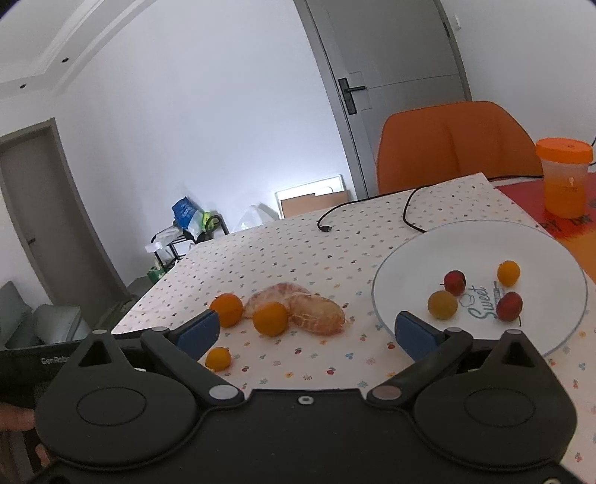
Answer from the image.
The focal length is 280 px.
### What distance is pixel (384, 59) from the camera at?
51.8 inches

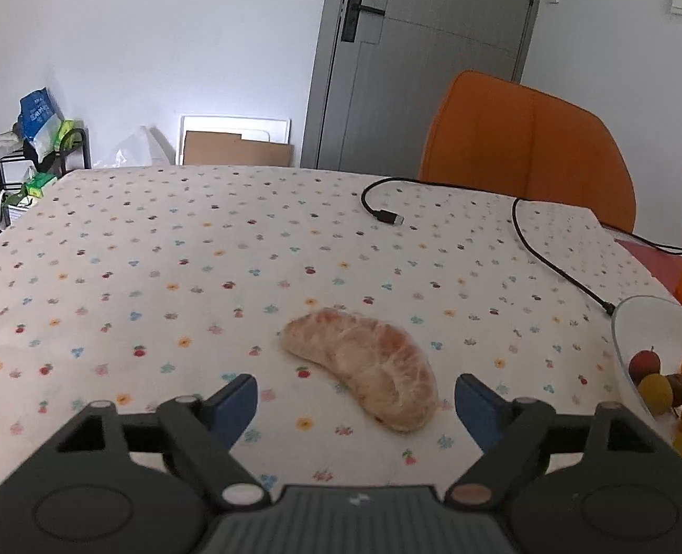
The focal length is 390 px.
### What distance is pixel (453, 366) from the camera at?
8.2 inches

